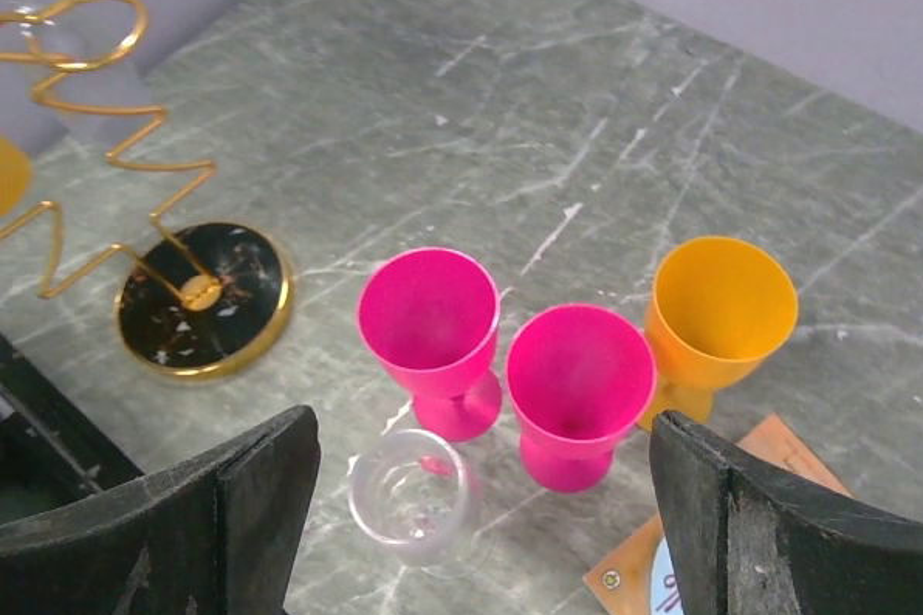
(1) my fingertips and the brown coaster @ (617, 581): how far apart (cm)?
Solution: About 33.5 centimetres.
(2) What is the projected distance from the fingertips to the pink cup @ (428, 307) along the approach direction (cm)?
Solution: About 20.0 centimetres.
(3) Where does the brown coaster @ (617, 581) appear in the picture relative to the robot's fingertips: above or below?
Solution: Below.
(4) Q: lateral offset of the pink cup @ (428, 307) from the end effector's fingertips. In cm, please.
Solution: Left 5.1 centimetres.
